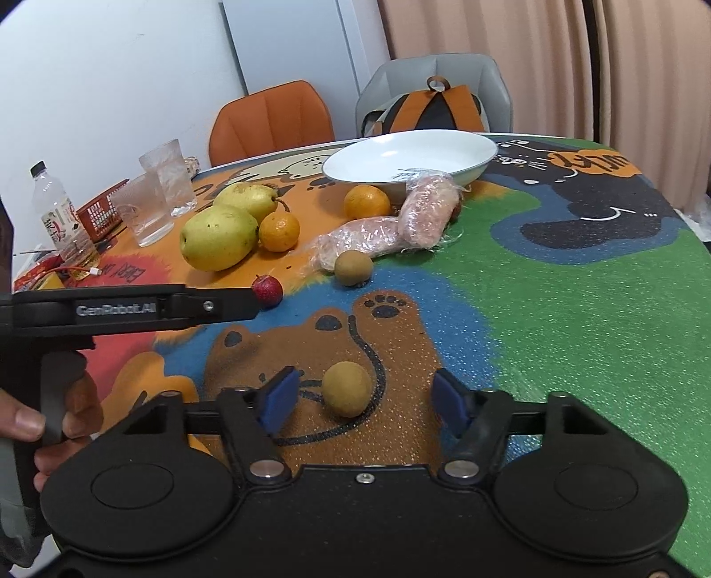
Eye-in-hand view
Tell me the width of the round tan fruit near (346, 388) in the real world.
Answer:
About 2.7 cm.
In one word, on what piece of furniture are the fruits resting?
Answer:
Table
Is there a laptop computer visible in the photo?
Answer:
No, there is no laptop computer visible in the photo.
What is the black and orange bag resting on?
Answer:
A grey chair
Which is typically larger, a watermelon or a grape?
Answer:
A watermelon is typically larger than a grape.
